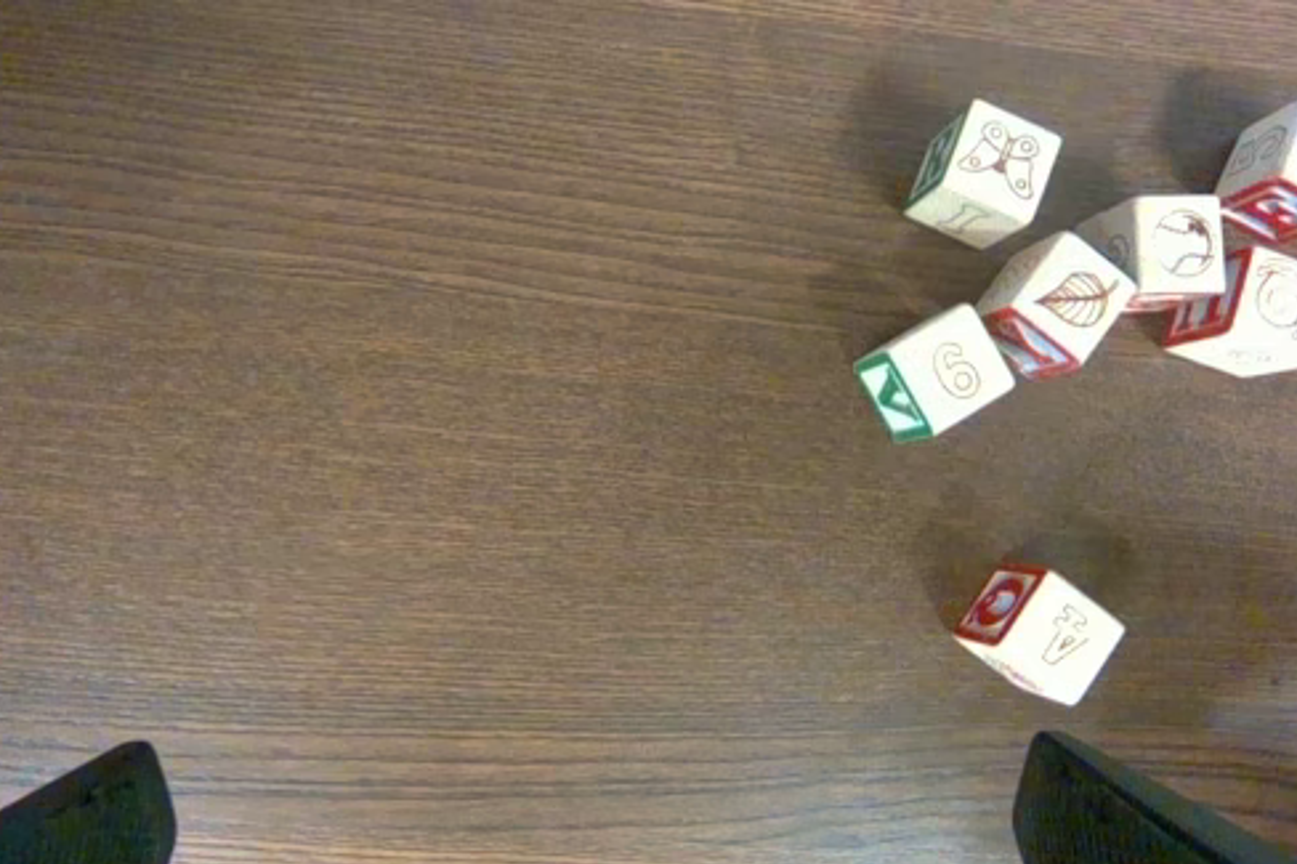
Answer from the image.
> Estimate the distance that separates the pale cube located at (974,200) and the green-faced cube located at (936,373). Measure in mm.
55
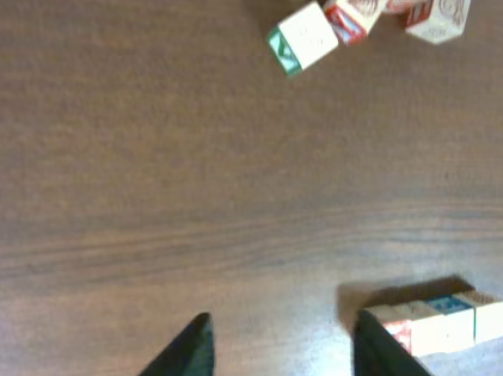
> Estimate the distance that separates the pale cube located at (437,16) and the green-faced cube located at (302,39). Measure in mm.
102
